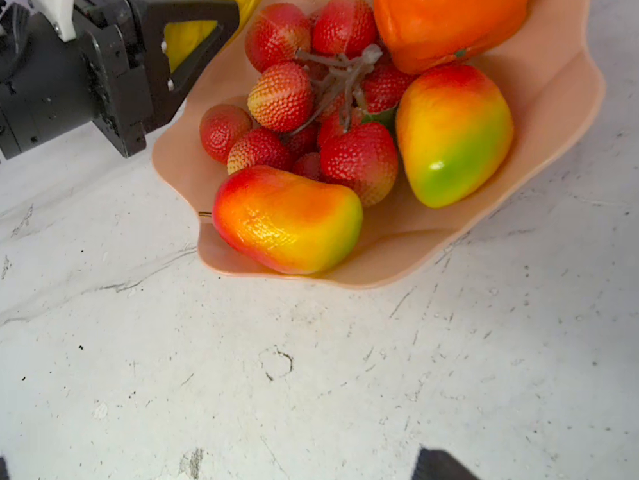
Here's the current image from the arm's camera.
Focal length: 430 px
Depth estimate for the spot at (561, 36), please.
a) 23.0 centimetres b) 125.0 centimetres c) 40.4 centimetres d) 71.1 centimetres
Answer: a) 23.0 centimetres
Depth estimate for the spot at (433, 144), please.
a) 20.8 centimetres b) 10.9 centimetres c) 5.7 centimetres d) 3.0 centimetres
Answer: a) 20.8 centimetres
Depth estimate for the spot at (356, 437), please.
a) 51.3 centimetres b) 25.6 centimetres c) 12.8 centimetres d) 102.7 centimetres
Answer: b) 25.6 centimetres
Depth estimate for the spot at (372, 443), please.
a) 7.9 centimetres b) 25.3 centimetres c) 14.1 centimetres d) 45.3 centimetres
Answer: b) 25.3 centimetres
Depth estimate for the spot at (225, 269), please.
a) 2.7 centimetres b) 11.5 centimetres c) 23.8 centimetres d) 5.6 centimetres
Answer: c) 23.8 centimetres
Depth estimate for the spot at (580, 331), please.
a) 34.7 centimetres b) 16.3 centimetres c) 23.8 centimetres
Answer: c) 23.8 centimetres
